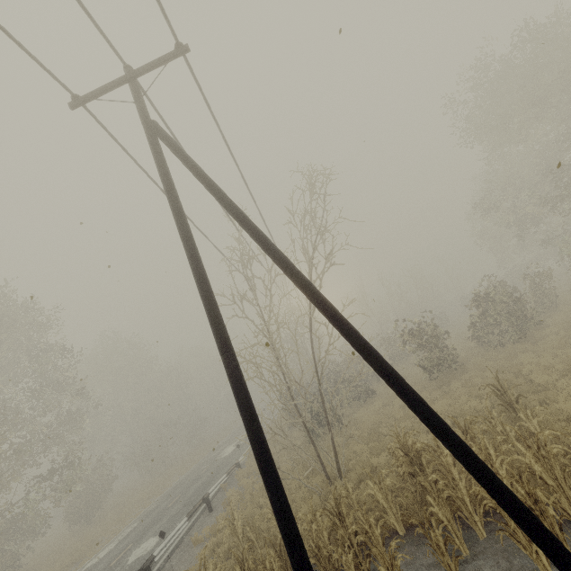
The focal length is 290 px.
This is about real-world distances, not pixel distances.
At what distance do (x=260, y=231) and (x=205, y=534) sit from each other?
45.8 ft

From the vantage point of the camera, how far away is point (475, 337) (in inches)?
738

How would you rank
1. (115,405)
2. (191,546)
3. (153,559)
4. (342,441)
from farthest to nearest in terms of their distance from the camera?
(115,405) → (342,441) → (191,546) → (153,559)

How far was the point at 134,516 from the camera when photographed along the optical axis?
20796 mm

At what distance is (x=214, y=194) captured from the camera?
557 centimetres

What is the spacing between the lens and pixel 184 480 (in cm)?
2334

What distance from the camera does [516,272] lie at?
3412 cm

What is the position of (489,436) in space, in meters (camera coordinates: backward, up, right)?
(-8.78, -4.62, 6.24)

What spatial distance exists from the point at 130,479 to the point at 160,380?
13.8 meters

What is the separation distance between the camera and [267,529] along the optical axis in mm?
10227

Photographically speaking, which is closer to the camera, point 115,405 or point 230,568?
point 230,568

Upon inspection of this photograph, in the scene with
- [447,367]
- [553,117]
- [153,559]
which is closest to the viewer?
[153,559]

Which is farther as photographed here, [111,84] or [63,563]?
[63,563]

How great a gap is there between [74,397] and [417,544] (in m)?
21.0

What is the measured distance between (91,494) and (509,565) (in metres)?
32.6

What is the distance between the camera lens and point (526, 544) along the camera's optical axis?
498 cm

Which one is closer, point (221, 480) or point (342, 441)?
point (342, 441)

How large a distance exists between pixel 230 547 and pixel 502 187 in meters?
28.9

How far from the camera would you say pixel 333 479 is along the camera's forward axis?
1098 cm

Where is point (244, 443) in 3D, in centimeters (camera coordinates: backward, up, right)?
(-2652, -1461, -382)
